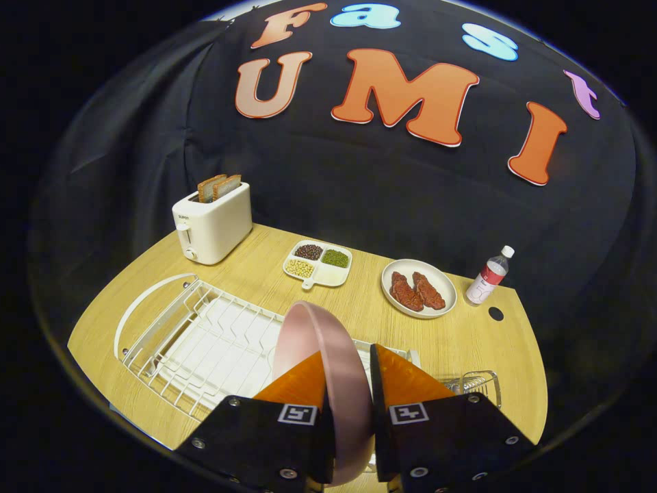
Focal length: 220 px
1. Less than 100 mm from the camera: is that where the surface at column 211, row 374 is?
nope
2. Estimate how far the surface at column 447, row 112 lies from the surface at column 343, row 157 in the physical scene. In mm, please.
313
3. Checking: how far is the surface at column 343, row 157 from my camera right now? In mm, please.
566
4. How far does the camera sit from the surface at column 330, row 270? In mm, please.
513
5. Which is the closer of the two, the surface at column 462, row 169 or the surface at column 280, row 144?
surface at column 462, row 169
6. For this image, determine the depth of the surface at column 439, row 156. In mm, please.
473
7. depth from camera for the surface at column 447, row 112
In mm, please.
397
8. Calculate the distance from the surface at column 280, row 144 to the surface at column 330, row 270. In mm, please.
450
